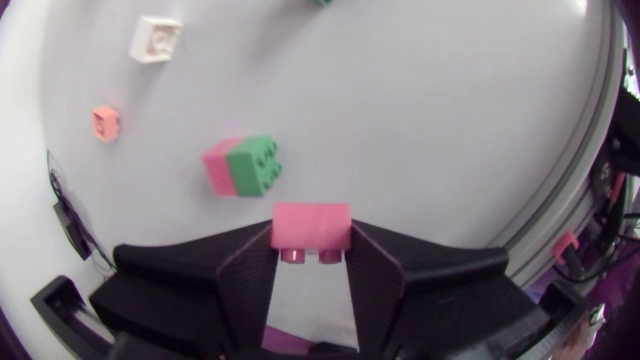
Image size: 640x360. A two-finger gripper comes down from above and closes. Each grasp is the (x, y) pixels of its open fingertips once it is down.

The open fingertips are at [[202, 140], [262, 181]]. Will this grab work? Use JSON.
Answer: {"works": false, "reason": "finger_hits_object"}

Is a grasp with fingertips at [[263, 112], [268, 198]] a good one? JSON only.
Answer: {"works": true}

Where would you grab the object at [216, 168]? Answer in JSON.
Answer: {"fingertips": [[220, 122], [271, 196]]}

